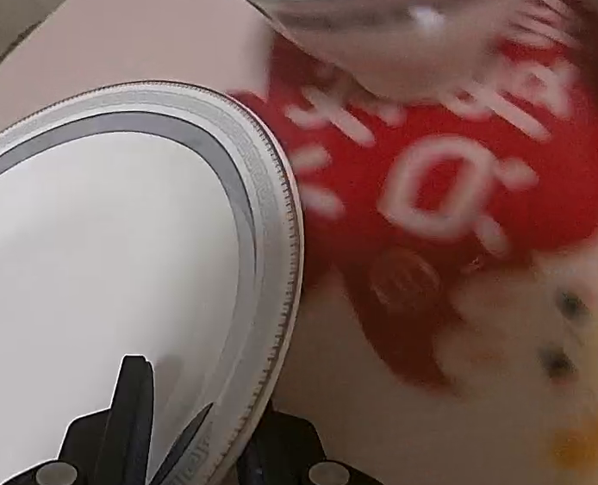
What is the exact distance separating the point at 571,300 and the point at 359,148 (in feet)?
0.267

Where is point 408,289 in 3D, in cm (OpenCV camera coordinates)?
(2.8, 1.2, 13.5)

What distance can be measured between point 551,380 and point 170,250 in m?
0.103

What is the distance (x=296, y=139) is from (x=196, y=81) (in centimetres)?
7.0

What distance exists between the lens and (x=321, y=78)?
0.195m

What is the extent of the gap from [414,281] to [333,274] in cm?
2.3

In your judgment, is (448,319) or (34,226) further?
(34,226)

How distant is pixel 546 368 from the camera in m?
0.112

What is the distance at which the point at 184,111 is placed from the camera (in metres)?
0.152

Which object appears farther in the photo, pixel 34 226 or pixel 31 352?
pixel 34 226

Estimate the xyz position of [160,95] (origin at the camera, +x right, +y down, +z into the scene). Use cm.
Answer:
(-4.2, -4.6, 15.7)

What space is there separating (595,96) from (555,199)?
0.145 feet

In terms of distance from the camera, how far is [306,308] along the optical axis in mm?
142

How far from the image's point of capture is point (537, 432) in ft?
0.343

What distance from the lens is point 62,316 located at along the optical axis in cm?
14.7

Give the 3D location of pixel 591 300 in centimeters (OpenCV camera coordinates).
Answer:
(7.3, 1.4, 11.7)

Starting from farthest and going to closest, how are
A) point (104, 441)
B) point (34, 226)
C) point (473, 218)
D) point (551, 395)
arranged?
point (34, 226), point (473, 218), point (551, 395), point (104, 441)

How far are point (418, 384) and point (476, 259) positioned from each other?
0.036m

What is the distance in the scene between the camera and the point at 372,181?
0.158m

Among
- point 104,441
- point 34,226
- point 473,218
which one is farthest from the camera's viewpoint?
point 34,226

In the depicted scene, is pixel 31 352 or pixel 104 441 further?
pixel 31 352

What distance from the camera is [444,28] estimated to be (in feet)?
0.393

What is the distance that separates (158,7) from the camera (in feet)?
0.939
